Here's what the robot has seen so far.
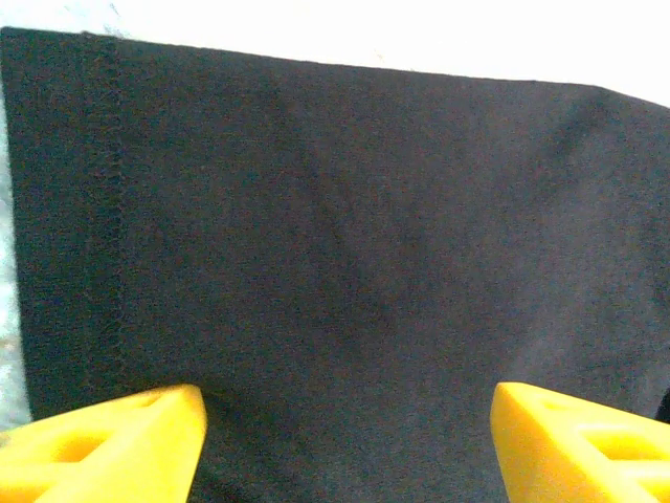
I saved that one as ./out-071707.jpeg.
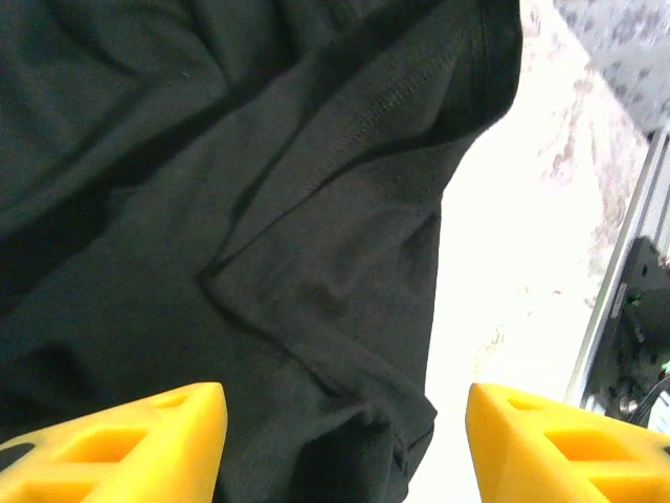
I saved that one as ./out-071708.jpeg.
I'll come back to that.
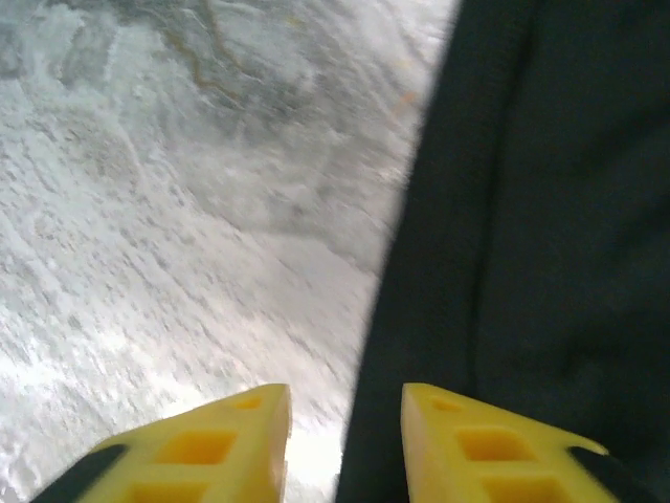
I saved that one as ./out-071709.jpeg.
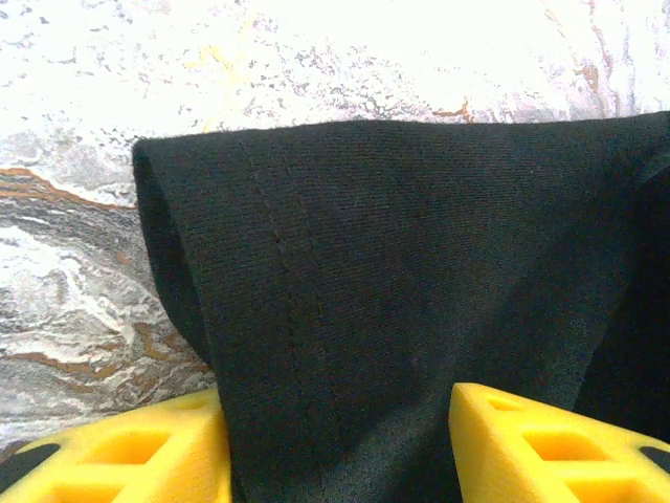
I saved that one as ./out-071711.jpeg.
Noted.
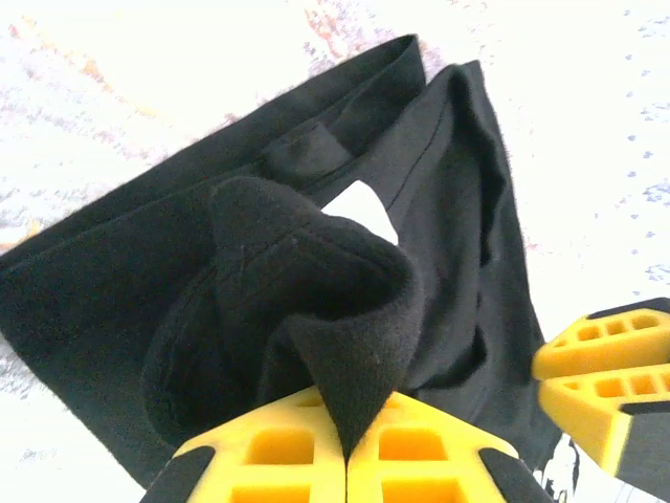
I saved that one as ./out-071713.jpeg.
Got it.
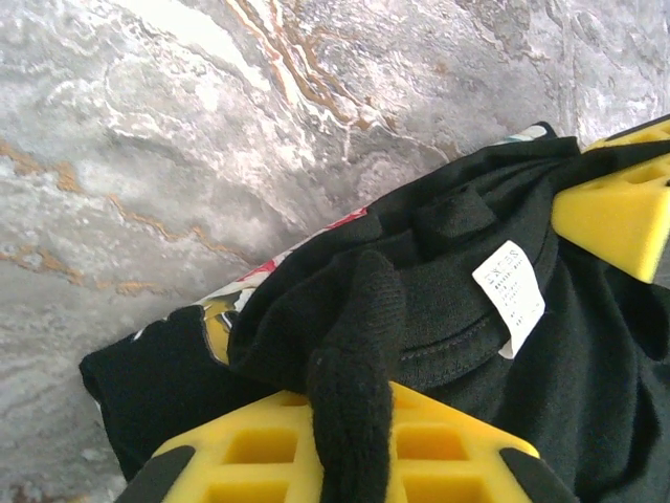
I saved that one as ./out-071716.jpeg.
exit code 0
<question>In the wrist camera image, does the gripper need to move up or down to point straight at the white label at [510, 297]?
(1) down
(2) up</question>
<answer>(2)</answer>
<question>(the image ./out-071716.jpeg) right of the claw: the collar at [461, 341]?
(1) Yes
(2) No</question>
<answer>(1)</answer>
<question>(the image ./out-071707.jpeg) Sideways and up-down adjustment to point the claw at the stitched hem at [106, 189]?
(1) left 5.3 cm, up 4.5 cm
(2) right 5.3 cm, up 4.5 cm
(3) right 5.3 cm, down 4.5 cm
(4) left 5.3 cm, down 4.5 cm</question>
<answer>(1)</answer>
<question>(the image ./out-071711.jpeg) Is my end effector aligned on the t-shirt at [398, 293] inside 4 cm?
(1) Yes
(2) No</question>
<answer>(1)</answer>
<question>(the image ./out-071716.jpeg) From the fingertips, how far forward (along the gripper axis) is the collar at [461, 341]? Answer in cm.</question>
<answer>1.5 cm</answer>
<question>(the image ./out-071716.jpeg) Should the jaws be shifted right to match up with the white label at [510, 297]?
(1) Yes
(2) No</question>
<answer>(1)</answer>
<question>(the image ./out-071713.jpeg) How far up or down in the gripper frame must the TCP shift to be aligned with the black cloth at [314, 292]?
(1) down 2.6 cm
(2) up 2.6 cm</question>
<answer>(2)</answer>
